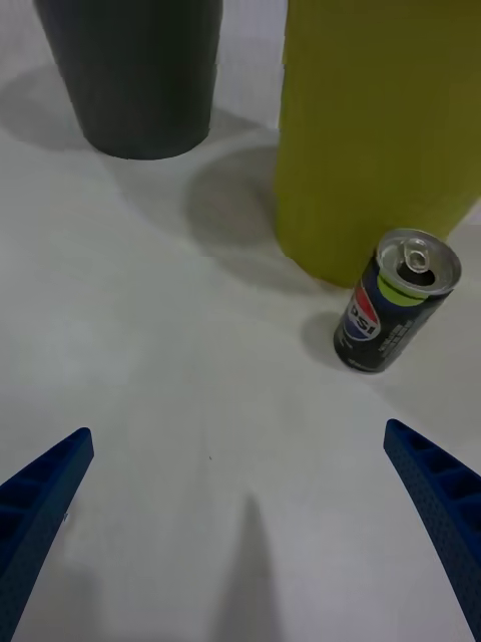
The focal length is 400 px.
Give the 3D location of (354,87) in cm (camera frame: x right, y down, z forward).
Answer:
(6.5, -13.1, 21.6)

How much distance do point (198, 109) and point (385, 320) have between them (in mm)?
324

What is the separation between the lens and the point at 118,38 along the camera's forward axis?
1.097 ft

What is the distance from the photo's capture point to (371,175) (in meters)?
0.25

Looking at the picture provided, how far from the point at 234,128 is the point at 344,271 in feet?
0.87

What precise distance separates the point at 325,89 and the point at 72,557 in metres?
0.30

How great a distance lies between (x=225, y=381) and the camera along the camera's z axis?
0.967 feet

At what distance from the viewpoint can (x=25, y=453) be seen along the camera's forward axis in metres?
0.25

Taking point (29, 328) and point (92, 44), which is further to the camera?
point (92, 44)

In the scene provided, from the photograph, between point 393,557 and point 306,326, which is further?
point 306,326

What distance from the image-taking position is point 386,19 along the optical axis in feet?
0.60

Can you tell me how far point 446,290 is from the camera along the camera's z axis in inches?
8.82

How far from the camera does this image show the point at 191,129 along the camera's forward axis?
1.447 ft

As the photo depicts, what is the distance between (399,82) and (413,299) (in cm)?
11.5

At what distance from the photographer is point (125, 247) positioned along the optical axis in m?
0.37

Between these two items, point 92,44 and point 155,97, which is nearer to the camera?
point 92,44

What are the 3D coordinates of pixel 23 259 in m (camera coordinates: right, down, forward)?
(-0.190, -0.058, 0.348)
